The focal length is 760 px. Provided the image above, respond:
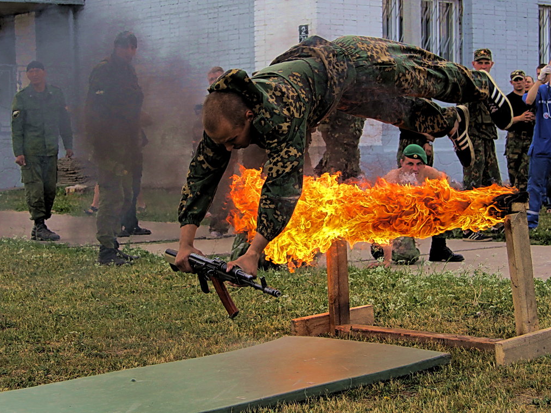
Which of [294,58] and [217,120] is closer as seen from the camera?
[217,120]

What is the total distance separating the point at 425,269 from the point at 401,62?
323cm

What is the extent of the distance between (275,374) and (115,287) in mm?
3307

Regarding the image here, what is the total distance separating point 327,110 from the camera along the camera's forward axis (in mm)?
4733

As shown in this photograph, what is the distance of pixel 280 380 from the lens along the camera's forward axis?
4.11m

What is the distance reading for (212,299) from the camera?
21.8 feet

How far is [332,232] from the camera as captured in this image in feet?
16.1

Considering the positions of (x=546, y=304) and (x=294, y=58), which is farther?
(x=546, y=304)

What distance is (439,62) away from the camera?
217 inches

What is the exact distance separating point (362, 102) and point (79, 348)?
8.53ft

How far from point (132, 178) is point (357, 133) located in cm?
235

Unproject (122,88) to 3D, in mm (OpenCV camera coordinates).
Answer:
(-1324, -1024, 6541)

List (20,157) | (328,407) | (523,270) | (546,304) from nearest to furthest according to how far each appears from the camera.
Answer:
(328,407) < (523,270) < (546,304) < (20,157)

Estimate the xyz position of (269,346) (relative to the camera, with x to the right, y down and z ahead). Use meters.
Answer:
(-0.04, 0.91, 4.90)

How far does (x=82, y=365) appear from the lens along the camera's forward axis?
4.88m

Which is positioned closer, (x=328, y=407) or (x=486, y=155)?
(x=328, y=407)

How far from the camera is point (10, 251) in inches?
366

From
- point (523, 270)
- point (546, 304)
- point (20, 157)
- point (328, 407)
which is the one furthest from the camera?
point (20, 157)

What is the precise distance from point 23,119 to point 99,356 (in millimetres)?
4150

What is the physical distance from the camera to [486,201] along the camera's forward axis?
462 centimetres

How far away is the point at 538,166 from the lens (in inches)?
413

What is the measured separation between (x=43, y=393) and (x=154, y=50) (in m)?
3.62

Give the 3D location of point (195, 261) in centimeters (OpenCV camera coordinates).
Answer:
(-44, 30, 415)
